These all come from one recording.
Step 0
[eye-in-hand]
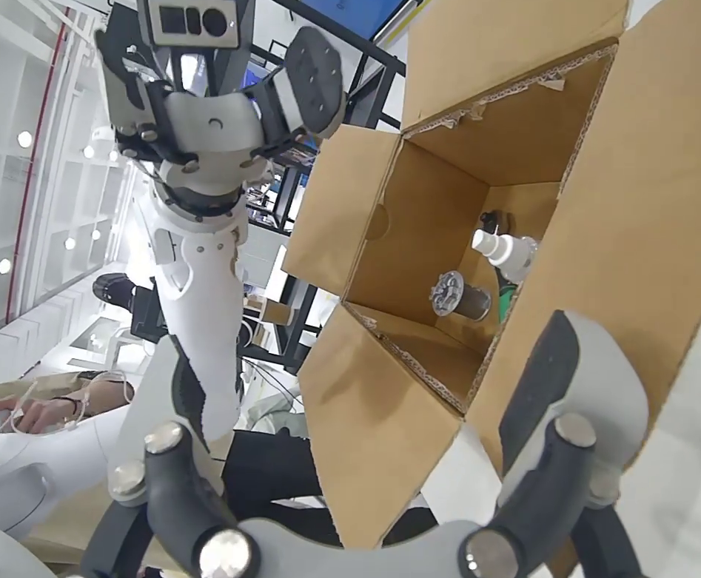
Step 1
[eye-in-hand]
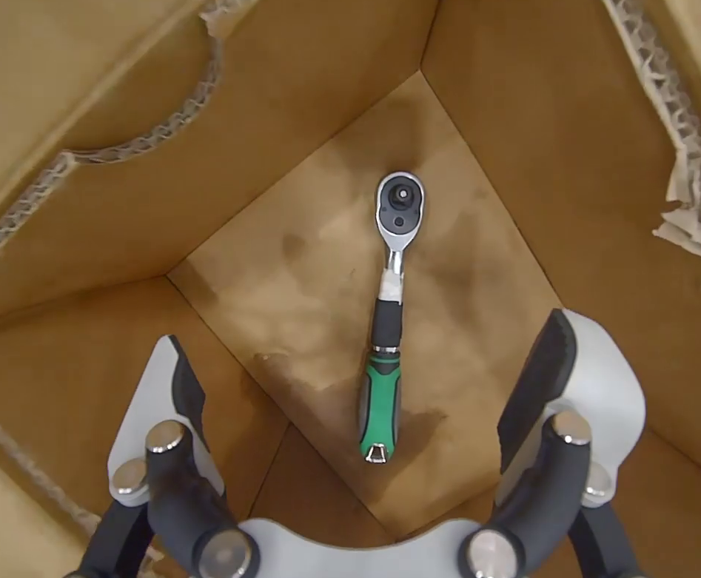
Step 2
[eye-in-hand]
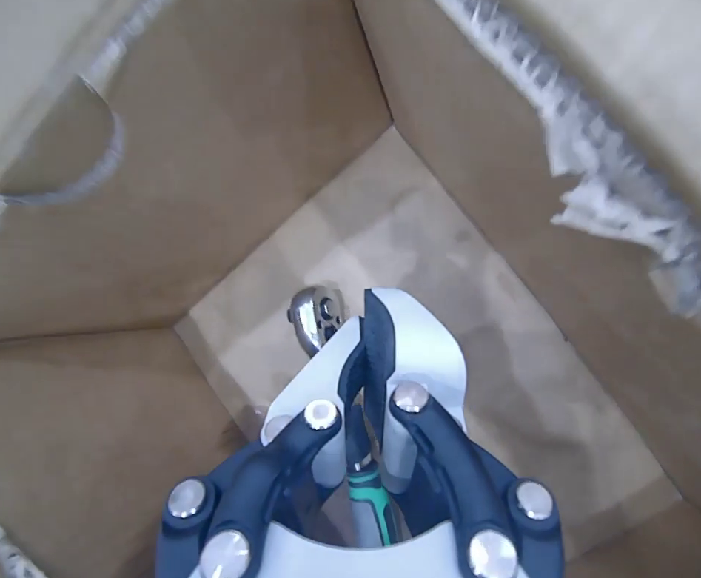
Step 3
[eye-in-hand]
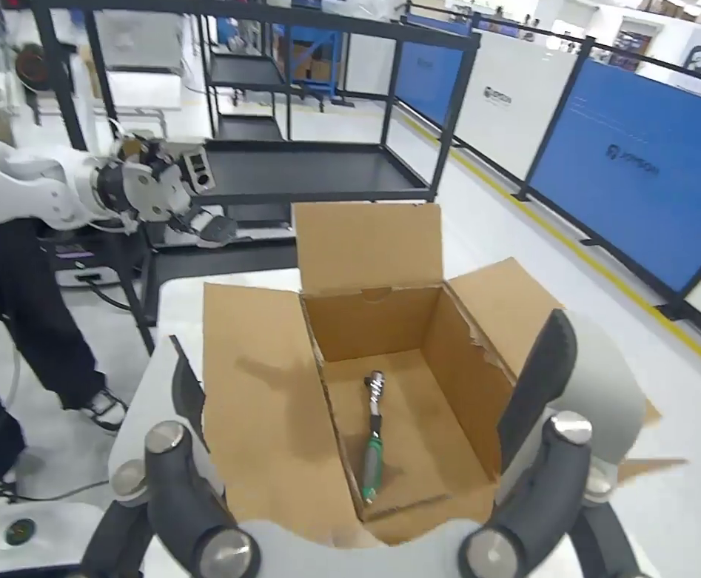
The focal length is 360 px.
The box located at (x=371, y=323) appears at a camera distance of 0.576 metres.
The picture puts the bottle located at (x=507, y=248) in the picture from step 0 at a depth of 0.272 metres.
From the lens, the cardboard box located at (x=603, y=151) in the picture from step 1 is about 0.116 metres away.
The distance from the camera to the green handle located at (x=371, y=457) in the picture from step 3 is 0.463 metres.
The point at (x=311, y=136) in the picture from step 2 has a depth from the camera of 0.191 metres.
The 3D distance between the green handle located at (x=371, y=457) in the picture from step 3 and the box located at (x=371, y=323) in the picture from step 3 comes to 0.199 metres.
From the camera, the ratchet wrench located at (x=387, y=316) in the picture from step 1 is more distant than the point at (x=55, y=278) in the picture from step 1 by 0.090 metres.
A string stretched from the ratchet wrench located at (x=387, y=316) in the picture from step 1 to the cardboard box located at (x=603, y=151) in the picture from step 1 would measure 0.158 metres.
